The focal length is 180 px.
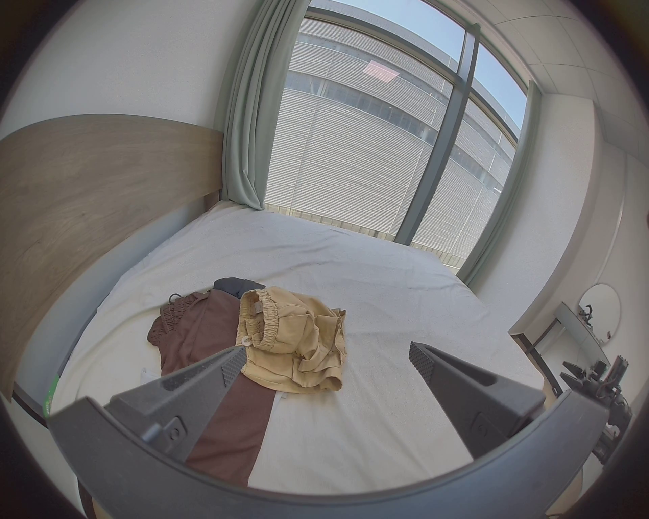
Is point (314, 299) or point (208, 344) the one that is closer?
point (208, 344)

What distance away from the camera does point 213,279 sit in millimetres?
503

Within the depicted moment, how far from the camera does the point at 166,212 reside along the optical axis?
1.919ft

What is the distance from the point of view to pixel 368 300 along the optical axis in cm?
67.2

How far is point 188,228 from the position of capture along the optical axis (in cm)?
71.2

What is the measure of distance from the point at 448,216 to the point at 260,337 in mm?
1855

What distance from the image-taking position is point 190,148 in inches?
24.57

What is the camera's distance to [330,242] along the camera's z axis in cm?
105.7

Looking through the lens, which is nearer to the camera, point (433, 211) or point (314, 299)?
point (314, 299)

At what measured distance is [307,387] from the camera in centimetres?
32.3

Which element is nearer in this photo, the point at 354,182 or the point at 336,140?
the point at 336,140

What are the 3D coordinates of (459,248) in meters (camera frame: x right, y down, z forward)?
(1.541, -0.128, 1.676)

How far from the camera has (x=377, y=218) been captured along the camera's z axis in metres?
1.509

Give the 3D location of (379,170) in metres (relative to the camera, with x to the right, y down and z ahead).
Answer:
(0.445, -0.724, 1.286)

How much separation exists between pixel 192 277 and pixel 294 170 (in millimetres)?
1037

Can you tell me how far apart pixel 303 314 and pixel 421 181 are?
157.7 cm

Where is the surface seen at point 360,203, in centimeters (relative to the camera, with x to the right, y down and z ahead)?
(30.8, -47.0, 141.4)

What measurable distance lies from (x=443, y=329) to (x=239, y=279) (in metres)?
0.815

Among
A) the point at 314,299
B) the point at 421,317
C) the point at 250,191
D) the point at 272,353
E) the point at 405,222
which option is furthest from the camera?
the point at 405,222

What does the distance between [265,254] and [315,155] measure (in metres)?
0.877

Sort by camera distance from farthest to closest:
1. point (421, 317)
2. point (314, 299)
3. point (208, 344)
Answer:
point (421, 317) → point (314, 299) → point (208, 344)

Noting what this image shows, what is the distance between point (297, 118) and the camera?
100.6 cm

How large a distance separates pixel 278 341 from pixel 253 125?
1184mm
